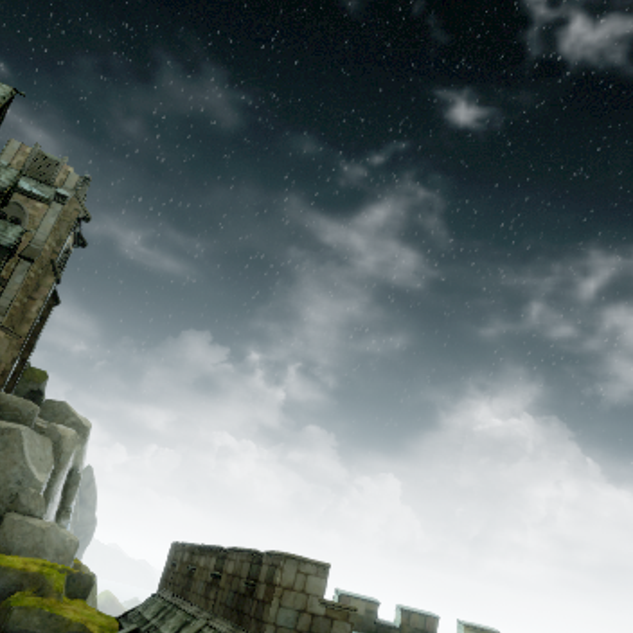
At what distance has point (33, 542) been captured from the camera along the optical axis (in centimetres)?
2875

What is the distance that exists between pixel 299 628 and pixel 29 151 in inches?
1393

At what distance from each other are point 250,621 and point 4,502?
2061cm

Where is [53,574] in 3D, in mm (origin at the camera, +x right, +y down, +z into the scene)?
(-10879, 10614, 24091)

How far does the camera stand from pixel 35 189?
119ft

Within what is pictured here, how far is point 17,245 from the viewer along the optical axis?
3215 cm

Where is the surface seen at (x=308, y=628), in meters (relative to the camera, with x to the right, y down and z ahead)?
(-0.19, 7.37, 13.77)

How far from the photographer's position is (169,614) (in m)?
20.3

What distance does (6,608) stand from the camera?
2193 centimetres

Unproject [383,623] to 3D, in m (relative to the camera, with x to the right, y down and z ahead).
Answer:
(3.35, 15.16, 28.77)

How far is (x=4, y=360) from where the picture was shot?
33.2 m

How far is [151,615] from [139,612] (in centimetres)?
259

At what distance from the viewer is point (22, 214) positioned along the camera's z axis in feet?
117

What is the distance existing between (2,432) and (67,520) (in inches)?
397

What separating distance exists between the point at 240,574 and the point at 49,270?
26332 millimetres

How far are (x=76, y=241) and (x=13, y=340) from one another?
9509 millimetres

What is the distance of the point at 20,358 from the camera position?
3751 cm

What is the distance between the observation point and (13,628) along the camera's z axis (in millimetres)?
21451
